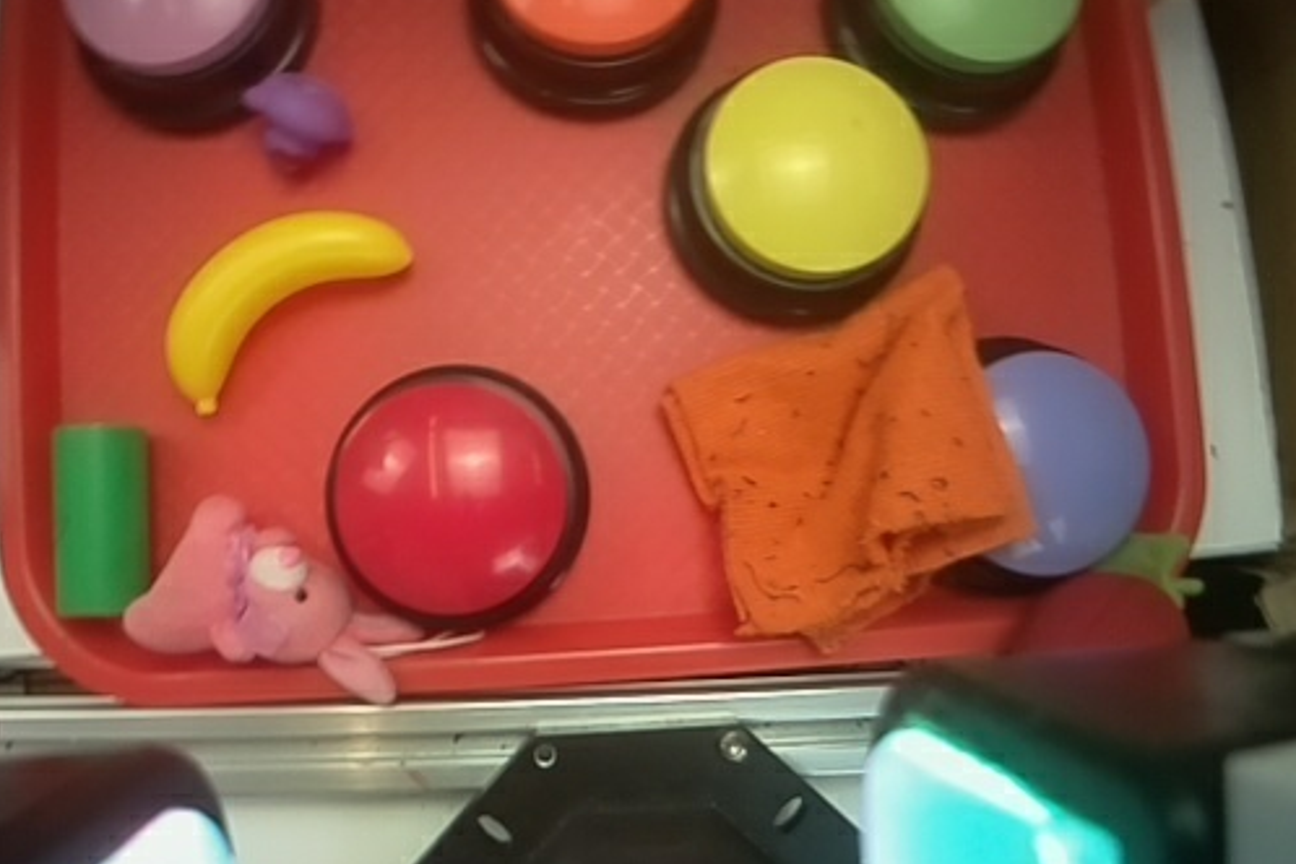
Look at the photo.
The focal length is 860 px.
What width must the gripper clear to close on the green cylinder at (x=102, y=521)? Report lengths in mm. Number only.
28
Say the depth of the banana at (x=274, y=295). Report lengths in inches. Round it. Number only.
11
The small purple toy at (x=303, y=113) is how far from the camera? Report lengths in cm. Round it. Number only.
27
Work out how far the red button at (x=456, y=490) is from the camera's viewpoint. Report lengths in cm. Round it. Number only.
26
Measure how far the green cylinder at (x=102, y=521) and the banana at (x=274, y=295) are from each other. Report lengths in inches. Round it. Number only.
3
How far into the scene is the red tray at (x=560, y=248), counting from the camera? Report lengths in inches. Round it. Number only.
12
